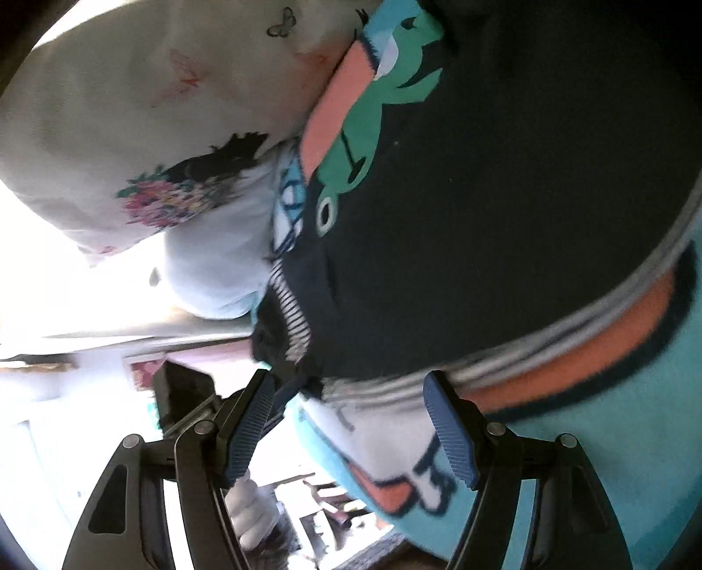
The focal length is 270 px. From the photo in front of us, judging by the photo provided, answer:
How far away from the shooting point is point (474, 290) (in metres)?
0.10

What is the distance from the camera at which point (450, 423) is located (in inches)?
3.25

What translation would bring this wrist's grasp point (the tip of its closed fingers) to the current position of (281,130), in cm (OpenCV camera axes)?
(-6.3, -19.2, 7.7)

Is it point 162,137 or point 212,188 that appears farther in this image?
point 212,188

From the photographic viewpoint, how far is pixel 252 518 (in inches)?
6.13

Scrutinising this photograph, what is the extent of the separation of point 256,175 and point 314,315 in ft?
0.56

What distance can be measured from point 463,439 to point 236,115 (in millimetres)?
234

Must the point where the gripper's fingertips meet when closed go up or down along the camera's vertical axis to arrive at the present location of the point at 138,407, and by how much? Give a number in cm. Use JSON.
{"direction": "down", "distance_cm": 70.5}

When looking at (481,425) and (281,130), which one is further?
(281,130)

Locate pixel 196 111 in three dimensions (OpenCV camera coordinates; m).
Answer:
(-0.104, -0.130, 0.128)

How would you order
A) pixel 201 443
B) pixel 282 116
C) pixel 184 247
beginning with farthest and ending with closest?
1. pixel 184 247
2. pixel 282 116
3. pixel 201 443

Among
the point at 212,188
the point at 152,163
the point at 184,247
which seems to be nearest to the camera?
the point at 152,163

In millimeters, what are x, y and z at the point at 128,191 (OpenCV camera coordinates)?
(-180, -89, 152)

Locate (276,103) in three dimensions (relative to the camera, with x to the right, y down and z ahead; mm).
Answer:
(-58, -158, 168)

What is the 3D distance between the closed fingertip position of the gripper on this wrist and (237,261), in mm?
295

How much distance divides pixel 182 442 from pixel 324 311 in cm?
15.7

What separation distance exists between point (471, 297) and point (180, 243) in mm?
353

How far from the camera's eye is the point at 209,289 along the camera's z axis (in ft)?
1.23

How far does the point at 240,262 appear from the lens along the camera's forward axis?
0.36 m

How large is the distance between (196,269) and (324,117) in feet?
0.90

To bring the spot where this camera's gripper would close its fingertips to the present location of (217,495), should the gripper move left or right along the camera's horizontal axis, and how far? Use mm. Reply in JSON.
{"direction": "left", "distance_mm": 34}

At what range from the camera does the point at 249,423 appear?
0.09m

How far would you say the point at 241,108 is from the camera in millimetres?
151

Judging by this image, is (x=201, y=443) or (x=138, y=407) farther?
(x=138, y=407)

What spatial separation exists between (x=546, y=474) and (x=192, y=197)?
0.32 metres

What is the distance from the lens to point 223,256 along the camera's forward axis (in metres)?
0.34

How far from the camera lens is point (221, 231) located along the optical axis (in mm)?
316
